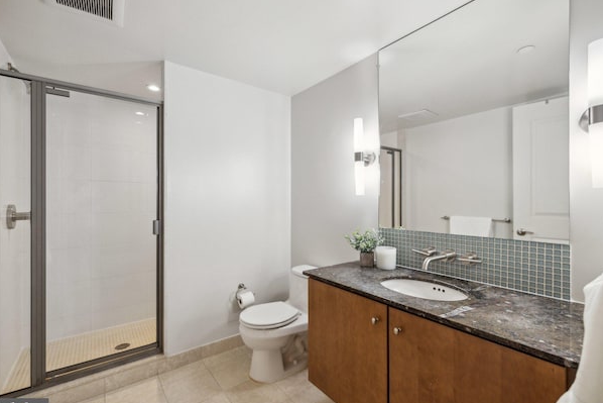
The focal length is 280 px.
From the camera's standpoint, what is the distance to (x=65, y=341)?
211 cm

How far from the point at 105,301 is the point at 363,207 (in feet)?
7.46

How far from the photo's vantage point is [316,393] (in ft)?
5.97

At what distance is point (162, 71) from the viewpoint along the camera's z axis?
83.9 inches

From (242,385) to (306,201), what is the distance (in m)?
1.49

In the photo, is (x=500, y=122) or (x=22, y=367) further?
(x=22, y=367)

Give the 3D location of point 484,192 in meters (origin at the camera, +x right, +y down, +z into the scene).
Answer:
(0.95, -0.05, 1.47)

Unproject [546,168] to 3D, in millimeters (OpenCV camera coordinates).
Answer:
(1090, -148, 1266)

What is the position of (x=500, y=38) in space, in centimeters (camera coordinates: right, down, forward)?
(99, -81, 142)

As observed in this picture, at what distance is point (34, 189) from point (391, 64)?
2403 millimetres

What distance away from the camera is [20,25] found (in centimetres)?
166

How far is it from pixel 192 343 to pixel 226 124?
178cm

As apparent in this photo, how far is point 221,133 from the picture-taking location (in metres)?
2.36

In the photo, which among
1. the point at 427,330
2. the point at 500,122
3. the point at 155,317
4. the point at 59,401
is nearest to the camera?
the point at 427,330

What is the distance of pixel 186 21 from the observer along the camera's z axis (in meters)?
1.66

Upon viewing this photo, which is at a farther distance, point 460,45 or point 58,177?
point 58,177

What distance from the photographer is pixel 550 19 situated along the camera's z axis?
125 cm

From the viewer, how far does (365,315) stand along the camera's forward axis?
4.30 feet

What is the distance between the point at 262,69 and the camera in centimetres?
223

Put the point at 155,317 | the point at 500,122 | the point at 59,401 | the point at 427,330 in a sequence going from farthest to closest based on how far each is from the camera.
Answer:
the point at 155,317 → the point at 59,401 → the point at 500,122 → the point at 427,330

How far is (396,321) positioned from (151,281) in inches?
74.9

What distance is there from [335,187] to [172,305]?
5.04ft
